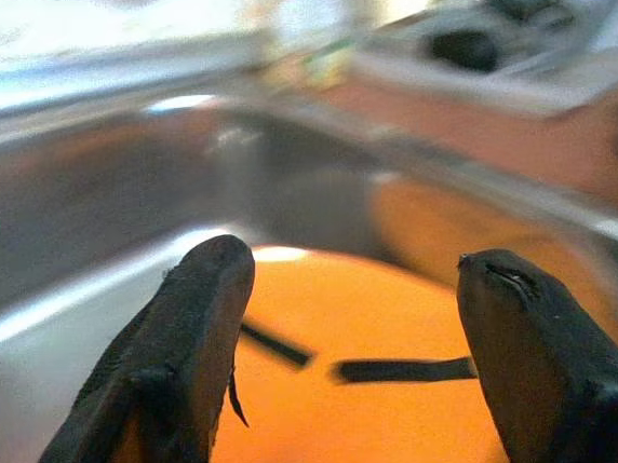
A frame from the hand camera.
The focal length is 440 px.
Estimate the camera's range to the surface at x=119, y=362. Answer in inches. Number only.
2.5
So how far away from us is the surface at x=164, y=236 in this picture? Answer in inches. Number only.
16.6
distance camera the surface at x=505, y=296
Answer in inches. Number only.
3.2
